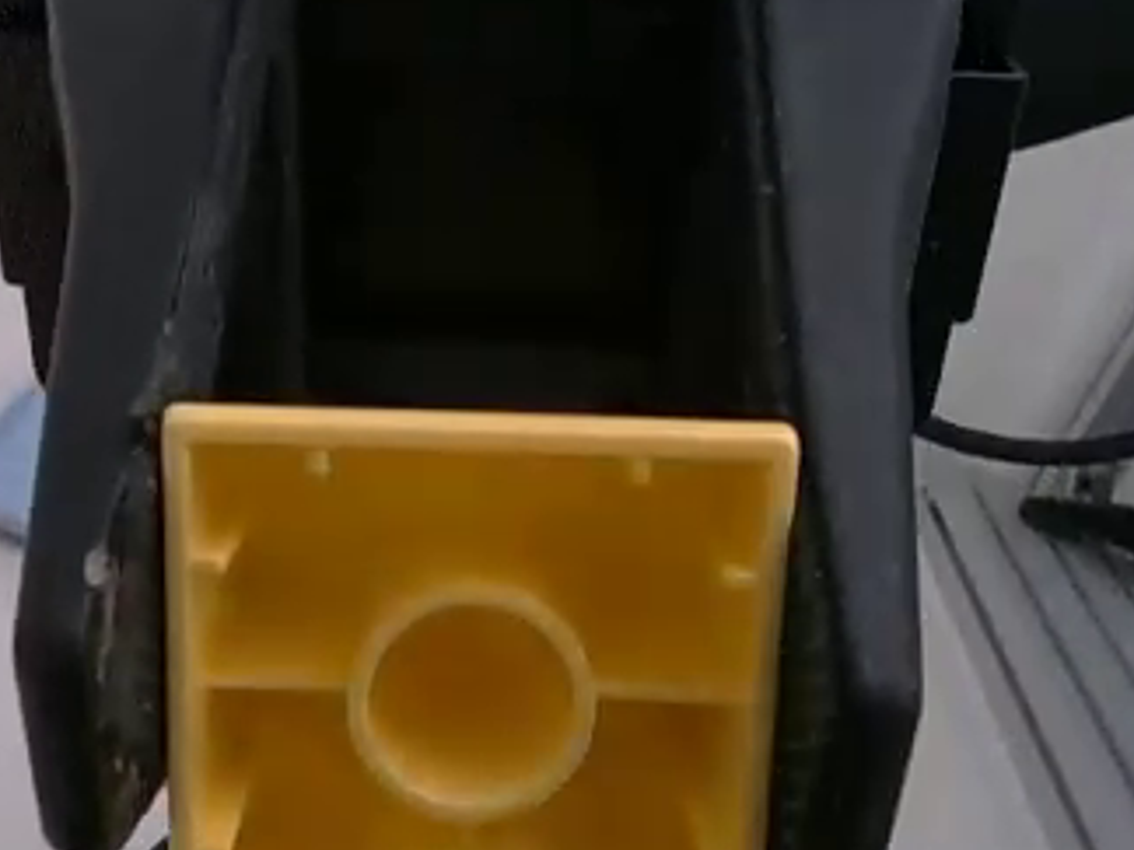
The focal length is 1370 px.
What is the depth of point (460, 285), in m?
0.142
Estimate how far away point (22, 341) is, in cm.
66.2
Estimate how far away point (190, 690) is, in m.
0.070
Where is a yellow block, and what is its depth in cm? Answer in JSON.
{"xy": [474, 638], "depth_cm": 7.2}
